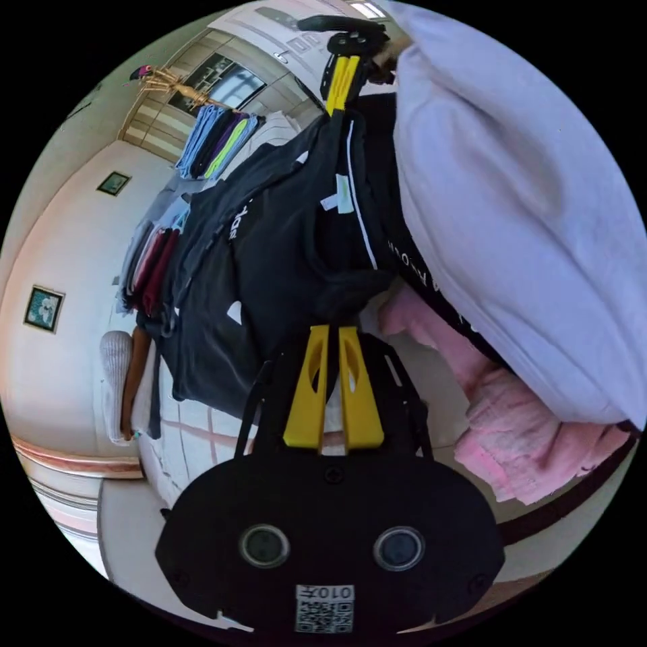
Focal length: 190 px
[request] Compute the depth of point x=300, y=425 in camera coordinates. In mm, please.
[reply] 67
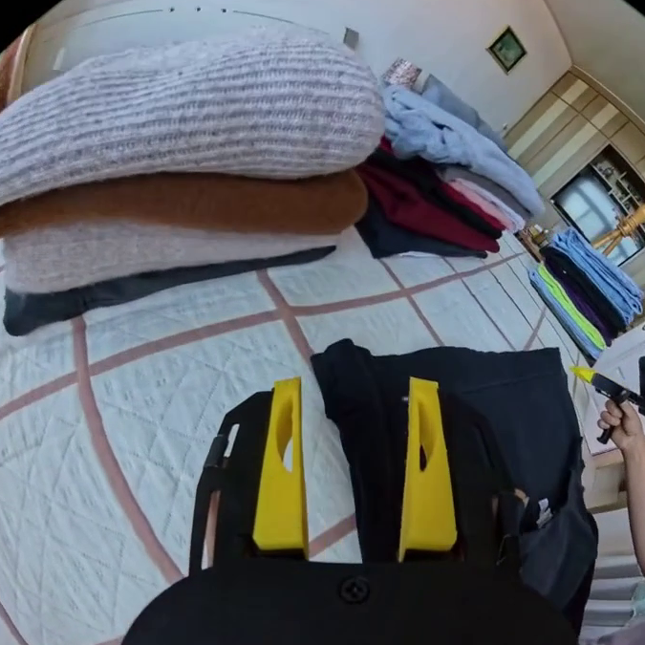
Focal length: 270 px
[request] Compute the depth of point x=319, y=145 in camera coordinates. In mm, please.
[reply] 209
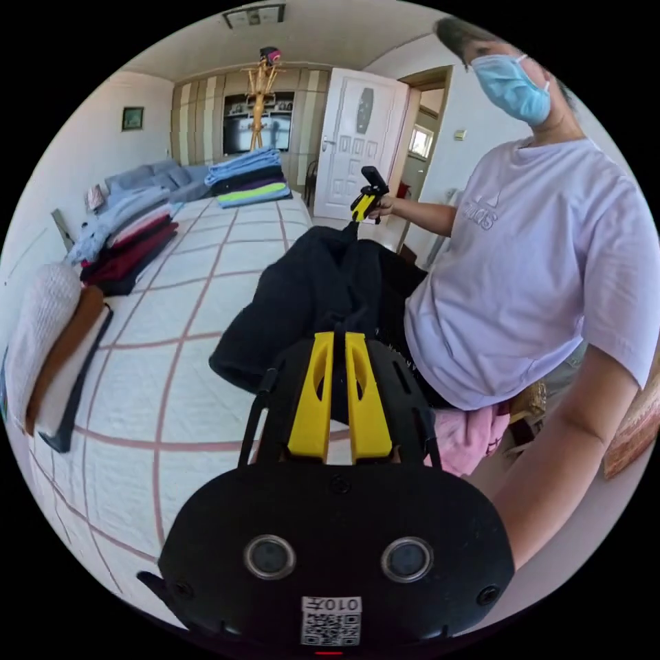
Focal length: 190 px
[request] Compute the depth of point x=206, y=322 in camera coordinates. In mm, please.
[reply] 367
